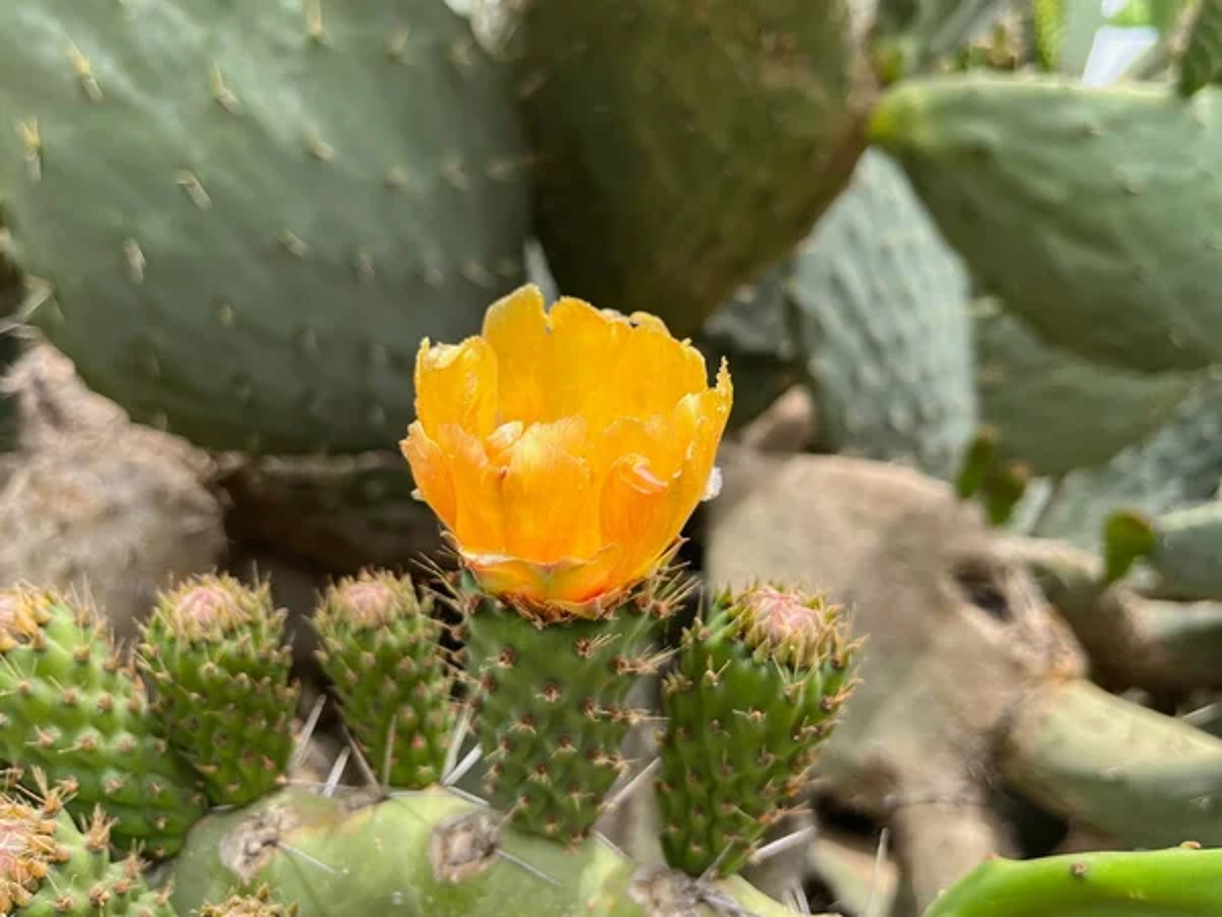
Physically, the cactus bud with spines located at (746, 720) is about 5 cm in length.
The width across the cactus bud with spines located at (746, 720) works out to 3 cm.
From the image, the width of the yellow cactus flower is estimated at 5 cm.
